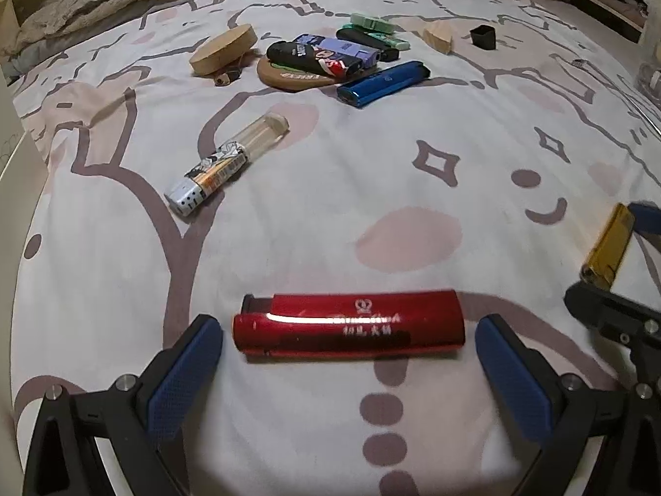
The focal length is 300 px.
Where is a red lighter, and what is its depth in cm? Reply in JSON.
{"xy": [349, 322], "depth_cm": 9.4}
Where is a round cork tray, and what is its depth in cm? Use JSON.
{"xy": [295, 77], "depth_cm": 19.2}
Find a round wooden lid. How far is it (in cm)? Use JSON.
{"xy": [224, 49], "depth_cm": 20.4}
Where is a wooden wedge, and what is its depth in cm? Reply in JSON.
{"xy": [440, 36], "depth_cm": 24.5}
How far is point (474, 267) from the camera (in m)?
0.115
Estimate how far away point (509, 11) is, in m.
0.424
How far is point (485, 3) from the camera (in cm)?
43.2
